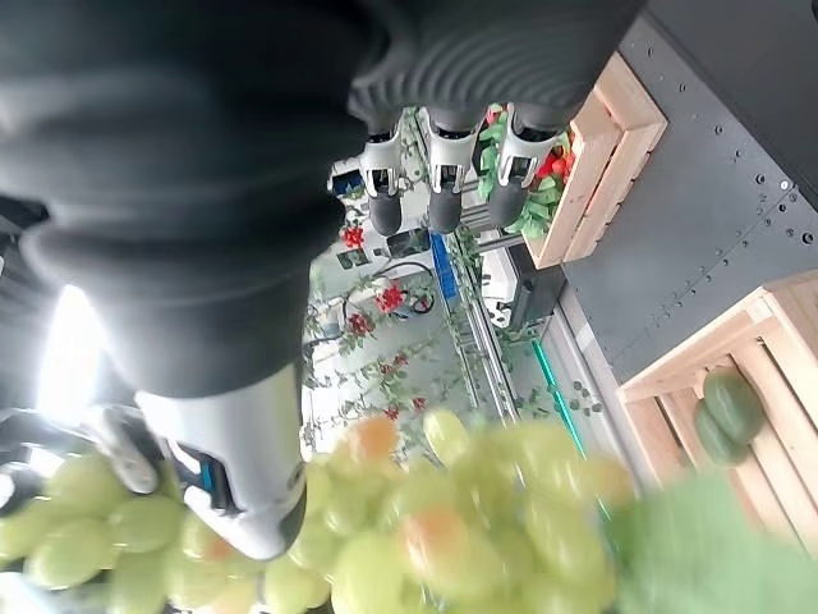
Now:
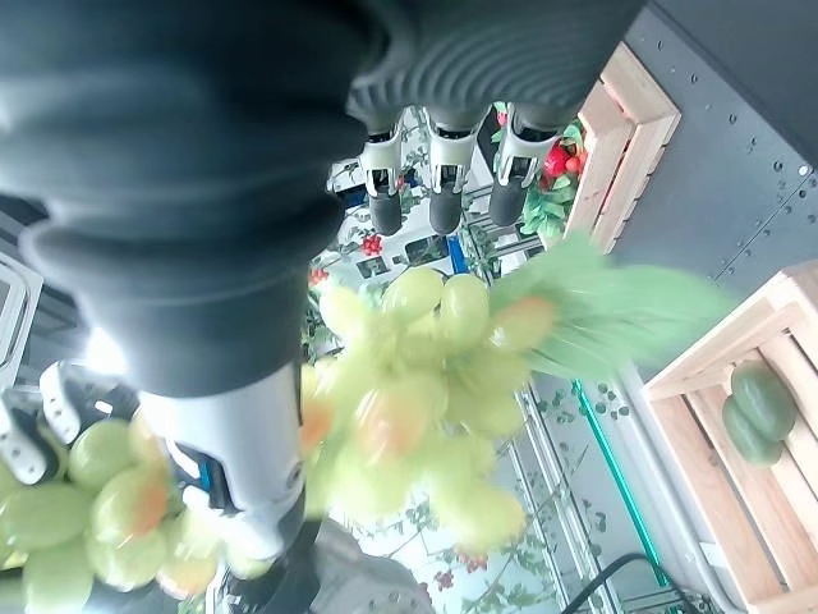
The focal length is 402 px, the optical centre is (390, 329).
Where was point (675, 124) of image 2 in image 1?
[661, 132]
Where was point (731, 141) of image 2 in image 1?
[715, 152]
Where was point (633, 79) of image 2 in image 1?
[622, 86]
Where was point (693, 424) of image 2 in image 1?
[664, 424]
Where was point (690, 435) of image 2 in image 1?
[662, 435]
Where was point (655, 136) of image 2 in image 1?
[641, 142]
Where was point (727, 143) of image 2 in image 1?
[711, 154]
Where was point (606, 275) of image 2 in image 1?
moved
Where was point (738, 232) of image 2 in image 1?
[716, 241]
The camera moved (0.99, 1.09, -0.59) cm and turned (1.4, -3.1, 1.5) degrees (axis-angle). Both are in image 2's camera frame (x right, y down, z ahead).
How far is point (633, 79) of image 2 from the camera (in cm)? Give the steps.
Same point in image 1: (622, 86)
Lens distortion: small
Corrected for the turn = (622, 86) rotated by (-1.4, 3.1, -1.5) degrees = (642, 85)
Parallax in x = 642 - 633 = 9 px, too small to triangulate
Depth ≈ 58.4 cm
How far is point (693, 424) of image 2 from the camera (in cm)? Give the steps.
Same point in image 1: (664, 424)
Lens distortion: small
Corrected for the turn = (664, 424) rotated by (-1.4, 3.1, -1.5) degrees = (702, 431)
Parallax in x = 702 - 693 = 9 px, too small to triangulate
Depth ≈ 61.1 cm
